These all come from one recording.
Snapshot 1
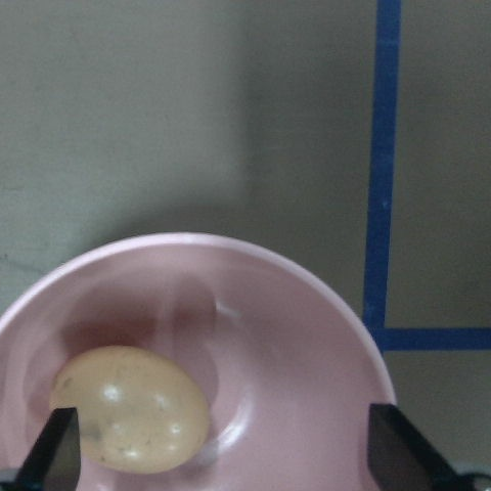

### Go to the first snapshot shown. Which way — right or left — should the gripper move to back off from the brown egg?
Right

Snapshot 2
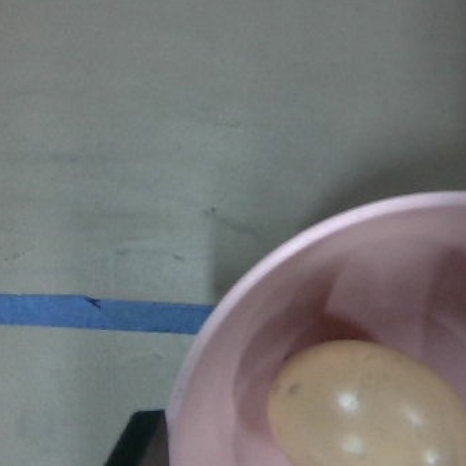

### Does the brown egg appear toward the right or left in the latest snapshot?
Right

